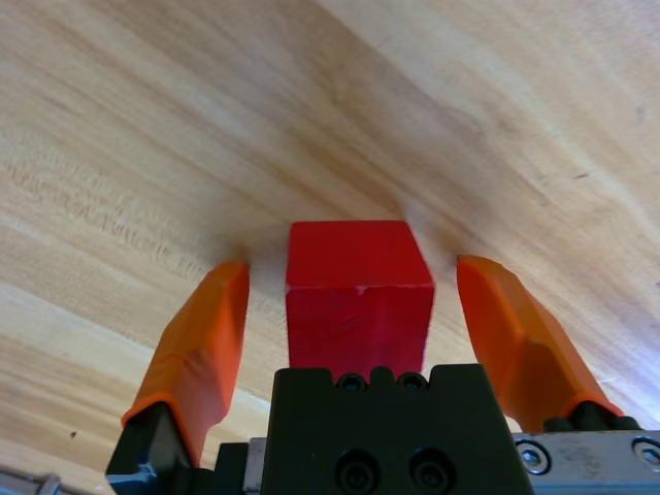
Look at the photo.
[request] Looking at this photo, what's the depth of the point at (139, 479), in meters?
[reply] 0.073 m.
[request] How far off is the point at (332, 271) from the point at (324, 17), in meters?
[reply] 0.069 m.
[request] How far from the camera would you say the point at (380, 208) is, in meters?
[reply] 0.138 m.
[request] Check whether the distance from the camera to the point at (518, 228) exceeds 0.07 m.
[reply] Yes.
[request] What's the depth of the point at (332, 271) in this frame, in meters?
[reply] 0.114 m.
